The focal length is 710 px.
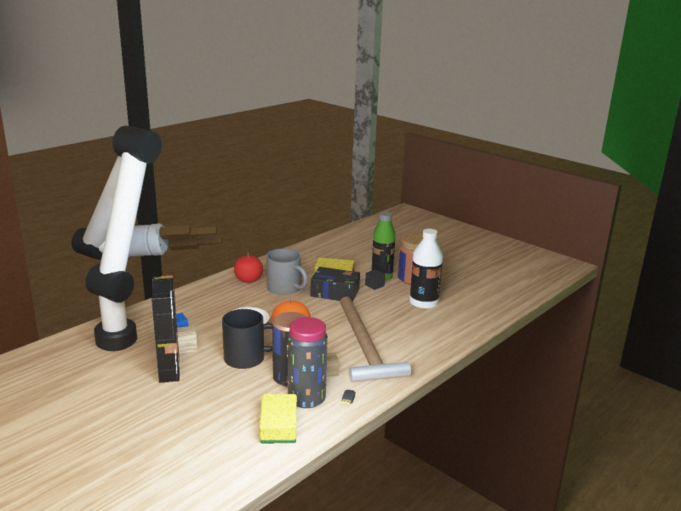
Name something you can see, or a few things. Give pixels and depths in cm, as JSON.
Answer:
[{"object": "block", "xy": [186, 339], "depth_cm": 135.3}, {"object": "mug", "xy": [243, 341], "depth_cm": 129.5}, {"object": "hammer", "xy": [369, 352], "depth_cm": 134.1}]

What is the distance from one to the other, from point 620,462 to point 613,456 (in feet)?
0.112

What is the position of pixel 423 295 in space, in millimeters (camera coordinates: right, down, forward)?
(180, 88, 1544)

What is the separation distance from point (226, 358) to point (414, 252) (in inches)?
18.42

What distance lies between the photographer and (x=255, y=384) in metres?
1.275

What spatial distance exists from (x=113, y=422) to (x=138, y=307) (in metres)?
0.393

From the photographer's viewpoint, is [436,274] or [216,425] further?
[436,274]

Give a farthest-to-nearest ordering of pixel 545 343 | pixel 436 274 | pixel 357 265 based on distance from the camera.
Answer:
pixel 545 343 → pixel 357 265 → pixel 436 274

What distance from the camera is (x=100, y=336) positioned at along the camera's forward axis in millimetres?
1348

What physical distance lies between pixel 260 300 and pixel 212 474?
55.4 cm

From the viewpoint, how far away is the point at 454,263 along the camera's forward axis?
177.2 cm

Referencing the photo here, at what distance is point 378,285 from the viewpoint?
64.21 inches

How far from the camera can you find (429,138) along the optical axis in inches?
80.23

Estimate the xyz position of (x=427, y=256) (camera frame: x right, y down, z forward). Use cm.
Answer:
(18.5, 0.3, 150.8)

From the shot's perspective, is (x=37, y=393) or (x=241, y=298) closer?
(x=37, y=393)

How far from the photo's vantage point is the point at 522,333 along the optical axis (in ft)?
6.562

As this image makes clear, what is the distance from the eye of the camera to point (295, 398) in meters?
1.187

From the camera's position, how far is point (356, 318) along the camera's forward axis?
4.772ft
